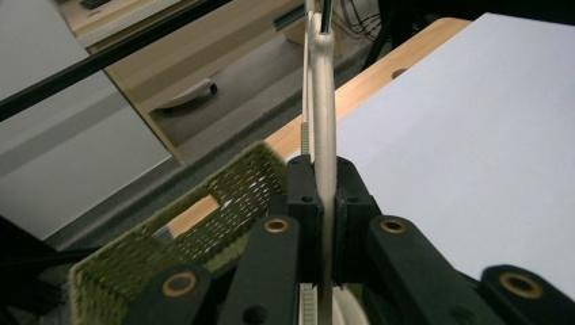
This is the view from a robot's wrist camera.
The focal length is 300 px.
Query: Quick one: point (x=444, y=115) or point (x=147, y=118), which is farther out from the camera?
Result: Point (x=147, y=118) is further away.
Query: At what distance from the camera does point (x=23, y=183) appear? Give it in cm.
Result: Roughly 118.3 centimeters.
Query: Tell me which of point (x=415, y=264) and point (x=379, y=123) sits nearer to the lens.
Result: Point (x=415, y=264) is closer.
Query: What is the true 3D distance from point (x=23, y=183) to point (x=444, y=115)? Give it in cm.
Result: Close to 151.1 centimeters.
